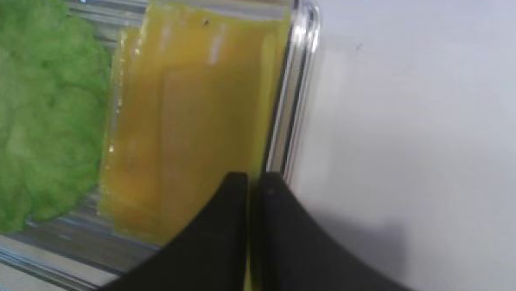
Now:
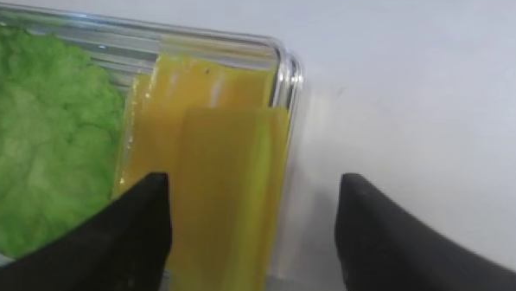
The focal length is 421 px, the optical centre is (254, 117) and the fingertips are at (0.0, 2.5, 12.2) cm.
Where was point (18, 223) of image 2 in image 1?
out of view
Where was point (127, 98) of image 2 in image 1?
[114, 54]
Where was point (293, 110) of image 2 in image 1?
[309, 67]
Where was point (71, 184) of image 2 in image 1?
[55, 152]
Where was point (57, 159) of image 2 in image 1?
[38, 125]
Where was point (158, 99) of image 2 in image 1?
[150, 55]
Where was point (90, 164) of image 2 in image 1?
[75, 130]
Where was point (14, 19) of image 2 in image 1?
out of view
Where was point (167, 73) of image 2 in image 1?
[159, 25]
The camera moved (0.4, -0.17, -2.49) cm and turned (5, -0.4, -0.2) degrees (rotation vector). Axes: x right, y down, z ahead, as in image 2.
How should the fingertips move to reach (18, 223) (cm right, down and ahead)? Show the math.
Same point in image 1: out of view, so can't triangulate
Estimated depth: about 22.3 cm
Right of the camera: about -12.4 cm
Down from the camera: about 5.5 cm
From the fingertips = (right, down, depth) - fingertips = (-12.4, 5.5, 22.3) - (0.0, 2.5, 12.2) = (-12.4, 3.0, 10.1) cm
Would closing now pinch that exact spot? no
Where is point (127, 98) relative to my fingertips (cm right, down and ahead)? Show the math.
Same point in image 1: (114, 54)
Lens distortion: small
Corrected for the turn = (114, 54) rotated by (-5, 0.4, 0.2) degrees = (119, 91)
Shift in x = 119 - 127 = -8 px, too small to triangulate
Estimated depth: about 21.4 cm
Right of the camera = (x - centre x) * depth / focal length = (127 - 254) * 21.4 / 421 = -6.5 cm
Down from the camera = (y - centre y) * depth / focal length = (98 - 117) * 21.4 / 421 = -1.0 cm
From the fingertips = (right, down, depth) - fingertips = (-6.5, -1.0, 21.4) - (0.0, 2.5, 12.2) = (-6.5, -3.5, 9.2) cm
Would closing now pinch that exact spot? no
